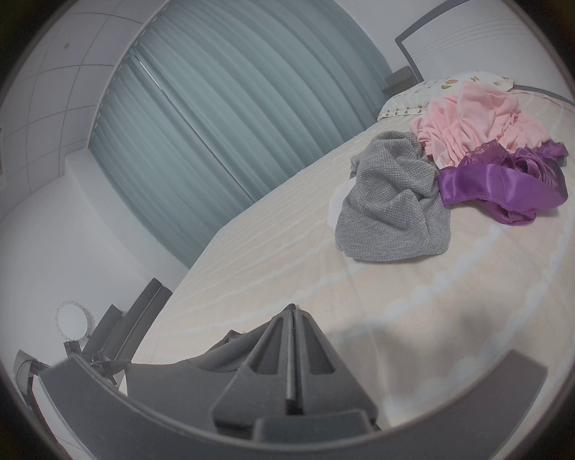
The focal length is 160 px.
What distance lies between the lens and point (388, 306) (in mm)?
127

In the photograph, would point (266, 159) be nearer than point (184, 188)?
Yes

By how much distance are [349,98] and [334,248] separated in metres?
1.399

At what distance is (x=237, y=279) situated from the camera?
14.83 inches

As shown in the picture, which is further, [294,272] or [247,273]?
[247,273]

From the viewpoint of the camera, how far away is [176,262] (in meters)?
2.083

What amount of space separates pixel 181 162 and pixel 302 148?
1242 millimetres

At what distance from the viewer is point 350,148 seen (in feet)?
2.163

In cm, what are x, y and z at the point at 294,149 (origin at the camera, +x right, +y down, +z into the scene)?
(5.8, -68.8, 125.4)

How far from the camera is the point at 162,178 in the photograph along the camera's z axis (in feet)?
4.871

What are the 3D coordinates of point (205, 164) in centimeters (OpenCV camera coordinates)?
(-80.8, -64.6, 138.2)

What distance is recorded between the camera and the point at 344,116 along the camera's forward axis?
3.533 feet

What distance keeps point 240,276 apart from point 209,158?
141.4cm

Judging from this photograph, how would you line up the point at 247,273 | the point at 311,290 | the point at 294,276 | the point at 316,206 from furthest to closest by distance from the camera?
the point at 316,206 > the point at 247,273 > the point at 294,276 > the point at 311,290

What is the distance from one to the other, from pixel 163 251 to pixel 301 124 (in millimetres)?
2451

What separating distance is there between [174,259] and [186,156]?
1.566 metres

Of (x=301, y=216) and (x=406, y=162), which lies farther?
(x=301, y=216)

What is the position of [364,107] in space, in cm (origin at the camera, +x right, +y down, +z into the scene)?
(63.5, -101.7, 101.9)

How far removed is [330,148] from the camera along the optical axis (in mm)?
1222

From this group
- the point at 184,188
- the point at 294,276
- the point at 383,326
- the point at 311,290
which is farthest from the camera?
the point at 184,188

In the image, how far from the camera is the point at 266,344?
0.202 feet

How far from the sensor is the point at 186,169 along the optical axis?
4.661 ft

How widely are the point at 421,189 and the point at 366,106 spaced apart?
140.5 cm
